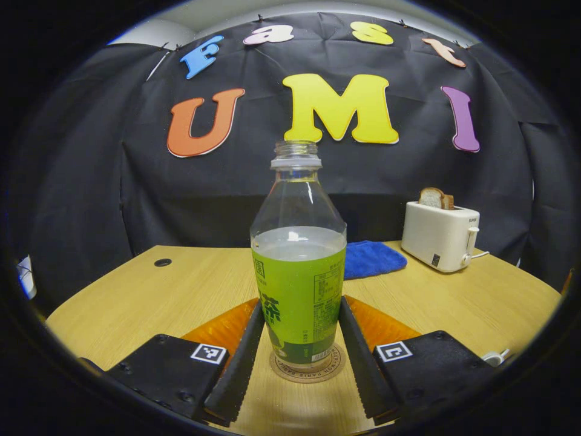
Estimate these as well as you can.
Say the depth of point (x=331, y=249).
The depth is 3.7 inches.
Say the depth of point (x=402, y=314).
The depth is 8.6 inches.
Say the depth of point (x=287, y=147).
The depth is 3.9 inches.
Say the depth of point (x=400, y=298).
The depth is 10.3 inches.
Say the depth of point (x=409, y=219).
The depth is 17.2 inches.
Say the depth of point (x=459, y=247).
The depth is 11.1 inches.
